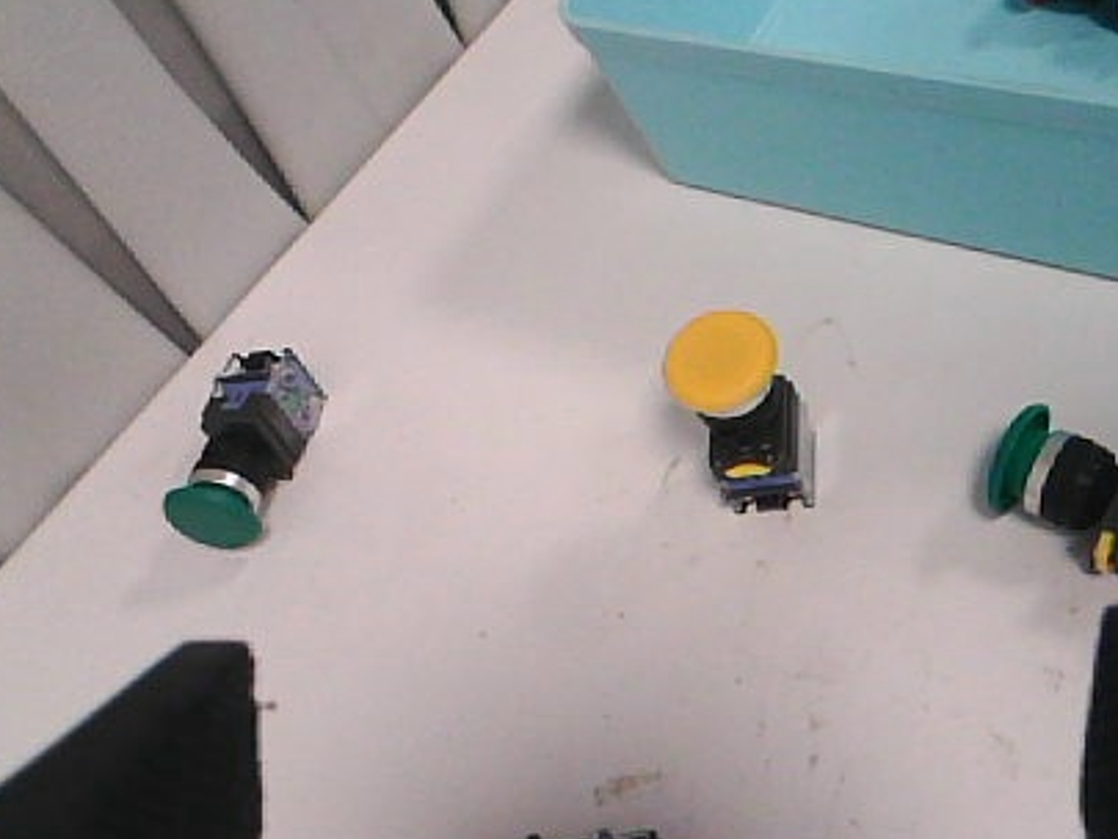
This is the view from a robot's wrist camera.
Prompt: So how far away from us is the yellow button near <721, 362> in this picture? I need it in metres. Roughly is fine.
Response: 0.42 m

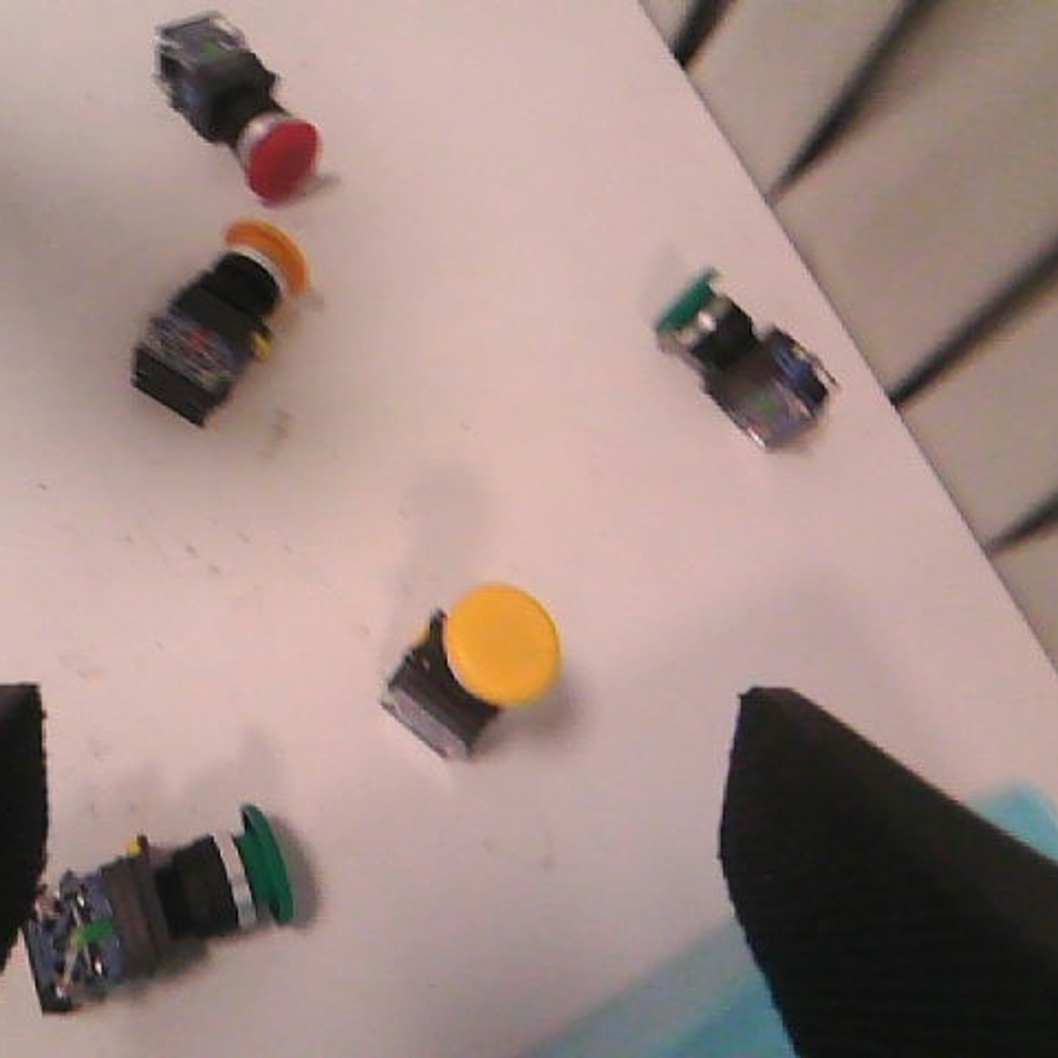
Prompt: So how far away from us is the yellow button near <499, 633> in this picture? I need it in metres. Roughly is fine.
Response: 0.34 m

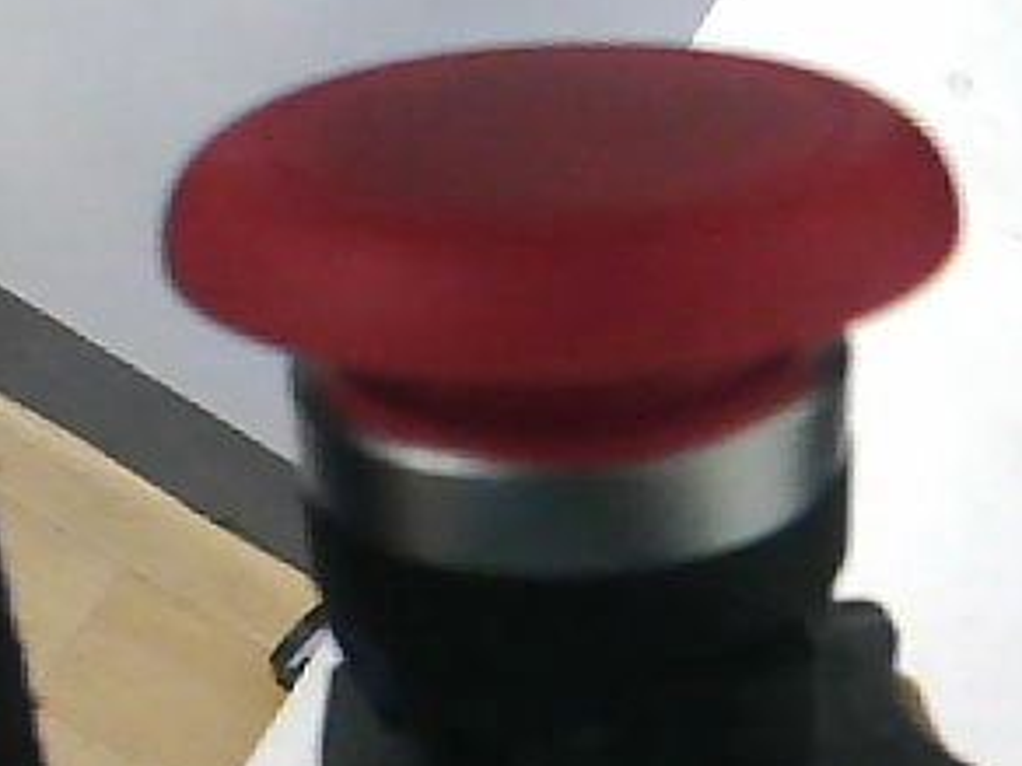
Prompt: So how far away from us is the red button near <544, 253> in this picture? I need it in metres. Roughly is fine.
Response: 0.07 m

